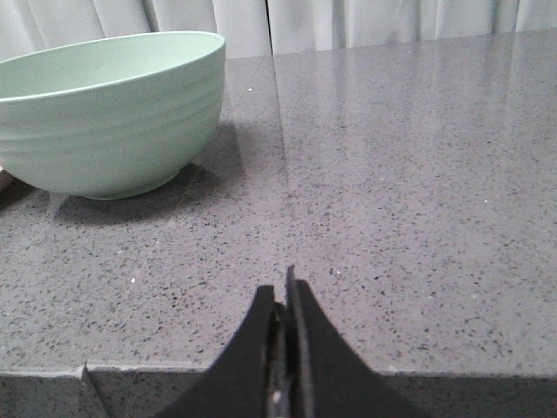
[request] Is the point at column 436, row 325 further back in the scene than the bowl @ column 108, row 114? Return a boolean.
[reply] false
[request] Which lies at the greater depth: the point at column 304, row 238 or the point at column 546, row 101?
[reply] the point at column 546, row 101
[request] Which one's nearer, the point at column 162, row 403 or the point at column 294, row 228?
[reply] the point at column 162, row 403
[request] Tell me if the point at column 234, row 143 is beyond 31 centimeters from the camera. Return a boolean.
[reply] true
[request] Tell me the distance from the viewpoint to the point at column 15, row 170. No need to be exact.
[reply] 28 centimeters
